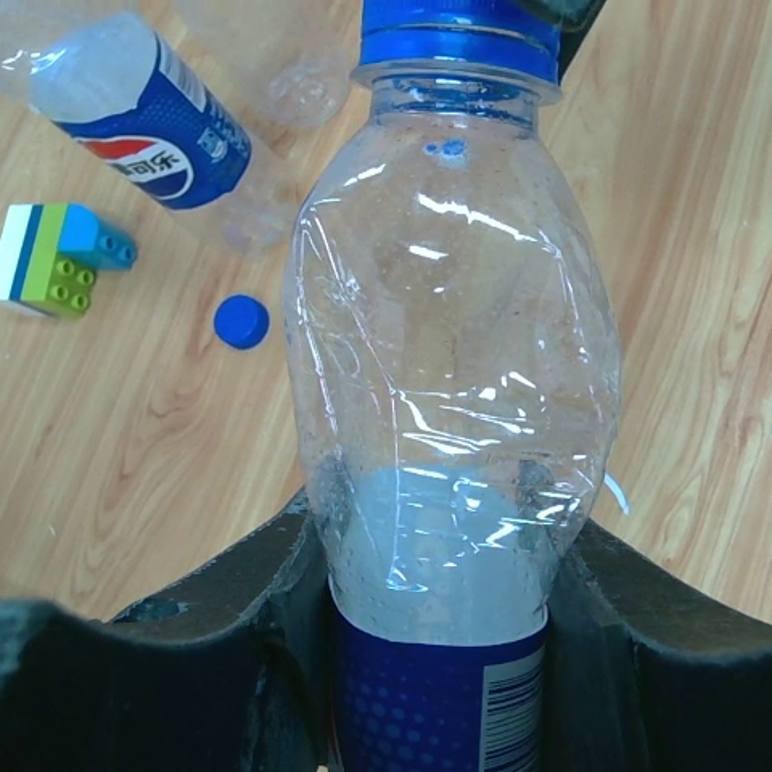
- Can you confirm whether the loose cap located at (240, 322) is narrower than 5cm?
a) No b) Yes
- b
- Relative to the loose cap located at (240, 322), which way is the held bottle in the photo: right or left?
a) left b) right
- b
- Camera-relative depth: does the held bottle move closer or farther to get to the loose cap located at (240, 322)?
a) farther b) closer
- a
